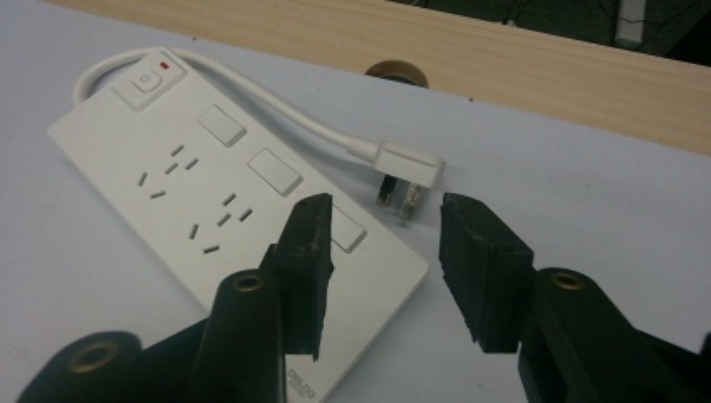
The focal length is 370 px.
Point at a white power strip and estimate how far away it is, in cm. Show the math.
Location: (200, 178)
Edges: (174, 274), (301, 159)
Apparent size = sqrt((301 - 174)^2 + (274 - 159)^2) = 171 px
Physical size ≈ 8.3 cm
Depth = focal length * physical size / apparent size = 370 * 8.3 / 171 = 18.0 cm
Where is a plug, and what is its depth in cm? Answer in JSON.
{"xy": [408, 165], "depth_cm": 18.0}
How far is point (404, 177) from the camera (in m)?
0.18
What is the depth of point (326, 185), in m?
0.19
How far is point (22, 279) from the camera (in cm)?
19.9
